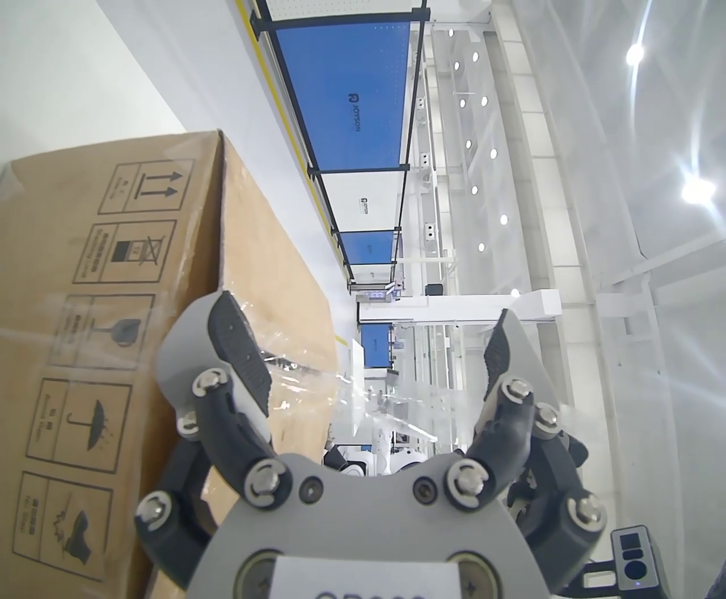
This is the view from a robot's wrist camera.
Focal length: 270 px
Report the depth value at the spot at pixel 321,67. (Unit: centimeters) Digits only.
195.7
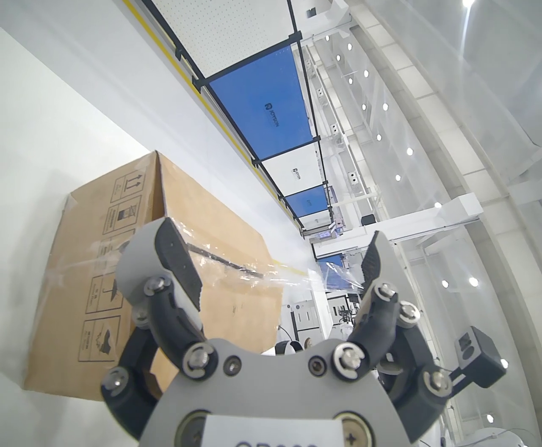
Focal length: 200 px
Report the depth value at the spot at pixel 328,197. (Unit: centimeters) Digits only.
488.1
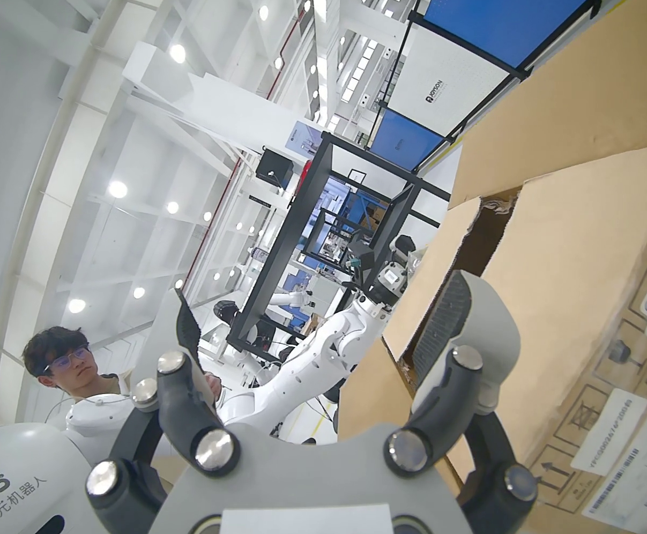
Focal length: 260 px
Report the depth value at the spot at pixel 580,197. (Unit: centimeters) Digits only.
17.1
